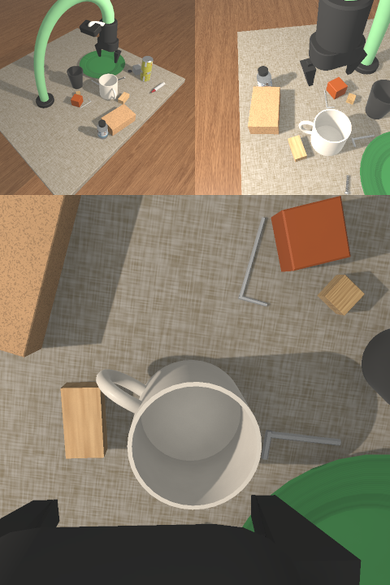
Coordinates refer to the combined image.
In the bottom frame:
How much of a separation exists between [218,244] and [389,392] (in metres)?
0.17

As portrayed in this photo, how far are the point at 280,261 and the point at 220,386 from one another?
0.13 metres

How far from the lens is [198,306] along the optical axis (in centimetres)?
39.9

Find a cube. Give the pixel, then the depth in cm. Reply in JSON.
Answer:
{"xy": [310, 234], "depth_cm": 34.8}

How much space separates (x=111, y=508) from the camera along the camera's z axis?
434 millimetres

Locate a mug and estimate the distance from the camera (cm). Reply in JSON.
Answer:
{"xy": [188, 433], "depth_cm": 41.8}

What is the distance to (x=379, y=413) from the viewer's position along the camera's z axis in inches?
16.72

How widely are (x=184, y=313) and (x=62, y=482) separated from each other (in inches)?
7.15

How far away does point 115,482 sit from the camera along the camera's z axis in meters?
0.43

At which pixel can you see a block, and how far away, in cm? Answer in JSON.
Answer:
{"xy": [83, 420], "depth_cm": 39.2}

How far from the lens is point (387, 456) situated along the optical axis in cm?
41.6

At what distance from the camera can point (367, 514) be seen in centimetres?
44.1

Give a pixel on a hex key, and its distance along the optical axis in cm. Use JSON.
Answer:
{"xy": [250, 268], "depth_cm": 39.1}

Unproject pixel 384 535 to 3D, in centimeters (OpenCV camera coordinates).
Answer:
(17.4, 13.3, 44.7)

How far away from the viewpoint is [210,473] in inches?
15.24

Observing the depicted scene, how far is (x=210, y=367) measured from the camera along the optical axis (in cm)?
38.8

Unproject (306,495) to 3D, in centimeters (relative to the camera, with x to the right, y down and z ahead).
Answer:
(9.7, 9.2, 42.5)
